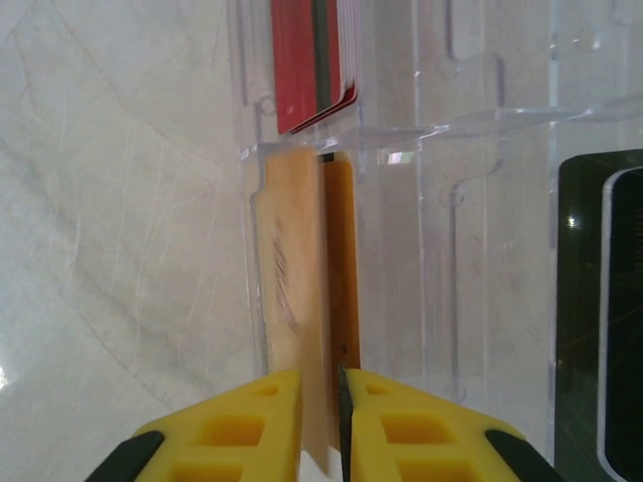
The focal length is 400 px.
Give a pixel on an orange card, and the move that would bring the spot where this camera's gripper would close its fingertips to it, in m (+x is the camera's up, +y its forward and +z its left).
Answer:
[345,260], offset (0.031, 0.006, -0.006)

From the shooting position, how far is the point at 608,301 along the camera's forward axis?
0.293 feet

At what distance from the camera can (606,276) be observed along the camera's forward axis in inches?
3.51

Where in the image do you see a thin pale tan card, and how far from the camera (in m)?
(291,291), 0.108 m

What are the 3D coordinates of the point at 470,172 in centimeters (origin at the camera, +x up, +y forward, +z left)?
(2.9, 16.4, -6.4)

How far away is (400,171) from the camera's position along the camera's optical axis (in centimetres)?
15.8

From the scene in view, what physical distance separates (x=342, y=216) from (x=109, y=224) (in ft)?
0.292

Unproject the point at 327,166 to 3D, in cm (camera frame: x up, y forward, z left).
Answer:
(1.9, 9.8, -0.3)

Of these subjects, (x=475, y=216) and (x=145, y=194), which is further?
(x=475, y=216)

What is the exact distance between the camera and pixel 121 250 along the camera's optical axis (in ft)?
0.460

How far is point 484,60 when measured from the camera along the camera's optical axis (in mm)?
161

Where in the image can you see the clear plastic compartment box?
(457, 201)

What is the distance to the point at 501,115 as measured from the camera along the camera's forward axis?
0.165 meters

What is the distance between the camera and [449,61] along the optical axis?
158mm

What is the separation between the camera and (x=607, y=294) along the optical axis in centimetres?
8.9

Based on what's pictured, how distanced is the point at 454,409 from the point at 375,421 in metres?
0.015

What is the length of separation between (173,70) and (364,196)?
0.272 ft

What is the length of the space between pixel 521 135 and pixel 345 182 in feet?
0.366

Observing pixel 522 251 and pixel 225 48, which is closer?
pixel 225 48
